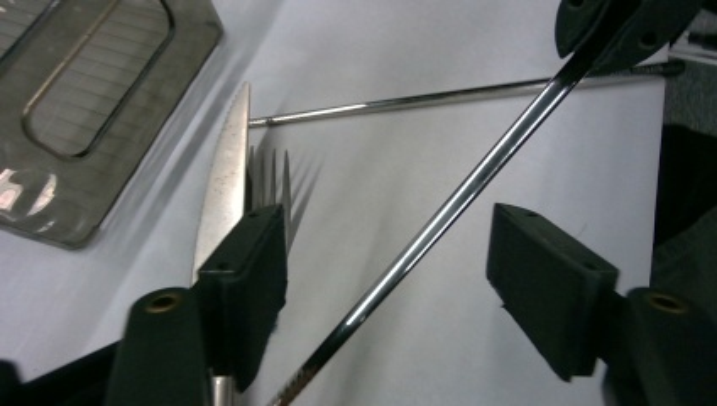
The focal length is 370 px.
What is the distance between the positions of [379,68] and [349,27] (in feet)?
0.118

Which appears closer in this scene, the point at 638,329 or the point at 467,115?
the point at 638,329

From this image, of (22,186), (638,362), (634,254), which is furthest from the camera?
(634,254)

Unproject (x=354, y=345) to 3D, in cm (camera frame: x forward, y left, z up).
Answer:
(15.3, 0.2, -5.9)

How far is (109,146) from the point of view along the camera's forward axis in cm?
16.6

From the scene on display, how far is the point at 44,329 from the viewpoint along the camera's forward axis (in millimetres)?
161

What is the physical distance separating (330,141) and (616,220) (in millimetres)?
140

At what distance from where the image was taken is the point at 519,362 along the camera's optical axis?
147 millimetres

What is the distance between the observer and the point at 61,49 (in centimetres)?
13.3

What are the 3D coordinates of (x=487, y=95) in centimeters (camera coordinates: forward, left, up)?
(19.5, -6.9, 5.8)

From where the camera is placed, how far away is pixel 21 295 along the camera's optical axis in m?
0.167

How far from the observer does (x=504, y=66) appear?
0.662ft

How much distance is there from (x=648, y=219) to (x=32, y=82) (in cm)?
25.3

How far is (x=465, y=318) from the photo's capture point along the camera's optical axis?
0.154 metres

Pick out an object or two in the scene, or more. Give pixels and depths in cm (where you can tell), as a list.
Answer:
- knife (222, 181): 16.0 cm
- fork (286, 198)
- held rod (440, 210)

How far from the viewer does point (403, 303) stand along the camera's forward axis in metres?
0.158

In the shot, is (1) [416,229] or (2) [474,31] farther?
(2) [474,31]

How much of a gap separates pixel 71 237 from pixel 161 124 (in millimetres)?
69
